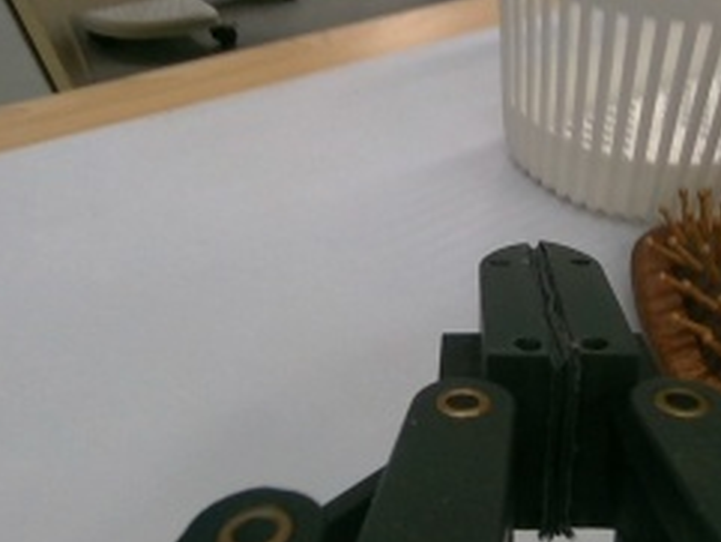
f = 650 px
Operator: How far away does pixel [411, 127] sit from the point where this was shot in centimetres?
Robot: 30.5 centimetres
Operator: Distance, pixel [534, 217] to pixel [411, 127] in centimetres?
Robot: 8.6 centimetres
Operator: How far is pixel [112, 486] away from pixel [587, 414] in centimetres?
Robot: 15.3 centimetres
Operator: Is the gap between the camera and pixel [282, 262] smaller than 48 centimetres?
Robot: yep
Operator: Measure how much further back pixel [112, 486] is relative to pixel [587, 414]. [centimetres]
Robot: 11.5 centimetres
Operator: In the actual world, pixel [345, 175] is how far from pixel [282, 262] in centimetres?
Robot: 5.7 centimetres
Operator: Estimate how far from the lens pixel [534, 217] is. [centimetres]
Robot: 24.7 centimetres
